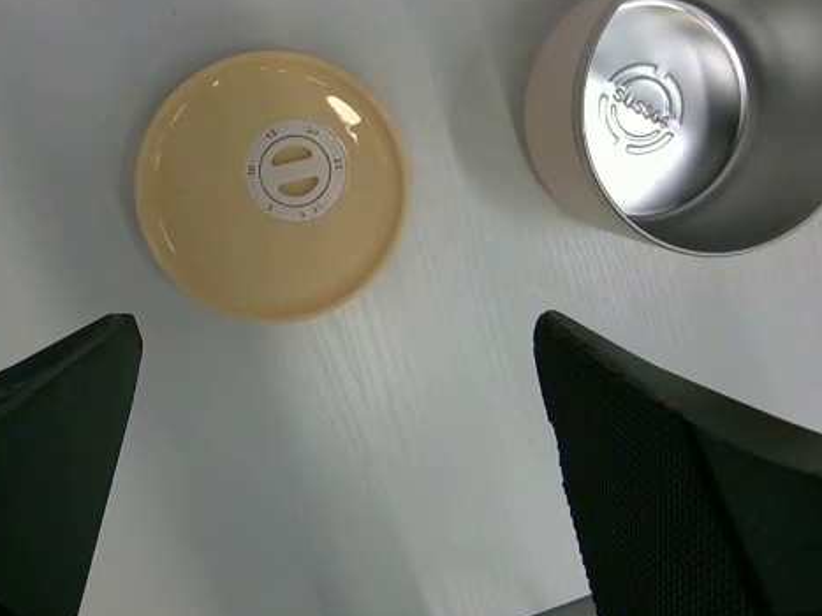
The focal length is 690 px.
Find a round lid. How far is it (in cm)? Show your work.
Location: (271, 169)
Edge pixels: (136, 187), (407, 187)
Apparent size = 407 - 136 = 271 px
True size: about 11.4 cm
Depth = focal length * true size / apparent size = 690 * 11.4 / 271 = 29.0 cm
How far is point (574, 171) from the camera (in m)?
0.27
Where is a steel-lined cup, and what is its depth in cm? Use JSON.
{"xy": [697, 99], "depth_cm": 31.1}
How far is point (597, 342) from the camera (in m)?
0.12
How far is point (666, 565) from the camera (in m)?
0.09
